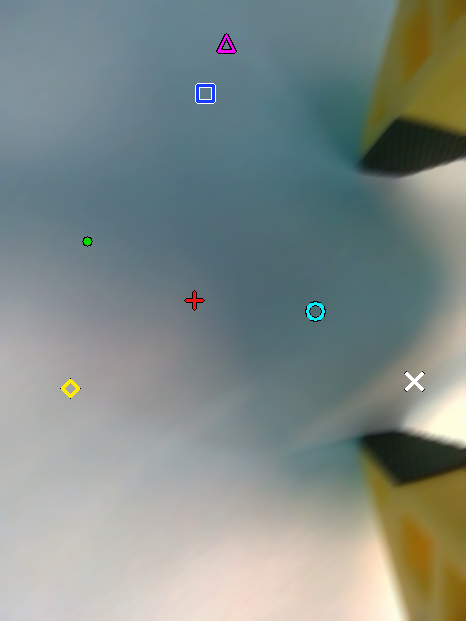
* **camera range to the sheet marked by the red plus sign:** 78 millimeters
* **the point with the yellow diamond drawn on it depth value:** 70 millimeters
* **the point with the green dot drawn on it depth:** 71 millimeters
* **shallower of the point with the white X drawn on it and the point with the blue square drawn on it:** the point with the blue square drawn on it
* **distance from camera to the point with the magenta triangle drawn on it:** 79 millimeters
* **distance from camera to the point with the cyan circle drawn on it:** 88 millimeters
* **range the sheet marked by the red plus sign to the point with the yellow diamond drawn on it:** 29 millimeters
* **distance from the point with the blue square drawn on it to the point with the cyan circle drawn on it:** 52 millimeters
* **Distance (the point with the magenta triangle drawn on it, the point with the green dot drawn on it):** 51 millimeters
